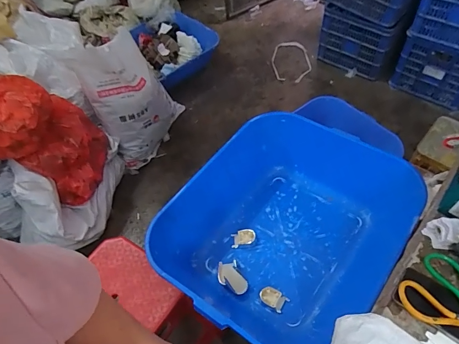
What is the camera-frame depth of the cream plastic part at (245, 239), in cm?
95.9
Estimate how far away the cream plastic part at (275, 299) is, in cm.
85.9
